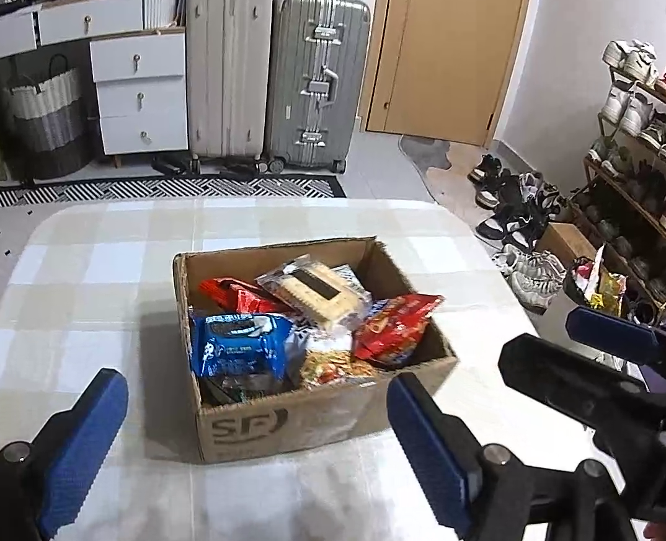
- Need depth of the woven basket from the camera. Roughly is fine. Tell me briefly.
- Estimated at 1243 mm.
- How long would a straight line from the blue cookie pack @ (x=237, y=344) to the spot at pixel (x=360, y=314) be? Roughly is fine. Tell me briefly.
- I get 124 mm.
- Do you have the checked tablecloth in sight?
- Yes.
- Camera-to-cardboard box @ (x=299, y=428) range? Roughly is fine. Tell me briefly.
- I'd say 312 mm.
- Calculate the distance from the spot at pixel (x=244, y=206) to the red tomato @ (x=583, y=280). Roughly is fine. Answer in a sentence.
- I can't tell, because I don't see any red tomato.
